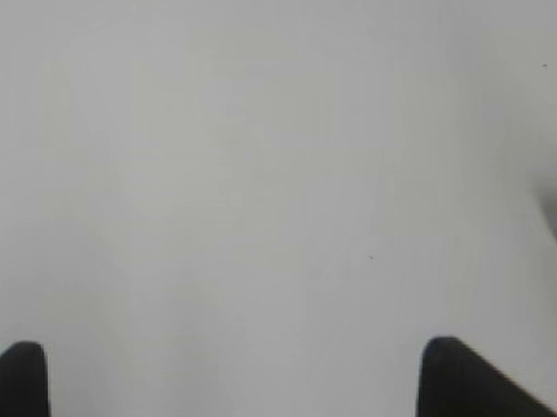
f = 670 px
Question: From this vantage point, how far off is the spot at pixel [299, 395] in cm?
Answer: 38.3 cm.

Question: How far off is the spot at pixel [386, 315] from the spot at pixel [205, 95] in cm?
Answer: 23.2 cm.

Question: Estimate the distance from the camera to the spot at pixel [205, 95]. Measure in cm.
Answer: 54.1 cm.

Question: What's the distance to the spot at pixel [386, 315] from the camera position in cm?
Answer: 42.6 cm.

Question: How do the spot at pixel [192, 259] and the spot at pixel [491, 185] compare, which is closer to the camera?
Answer: The spot at pixel [192, 259].

Question: Work out how far the spot at pixel [297, 115] is from the camera's viewpoint. Measure in cm.
Answer: 53.8 cm.

Question: Camera-to-spot at pixel [70, 122] range in cm?
Answer: 50.0 cm.

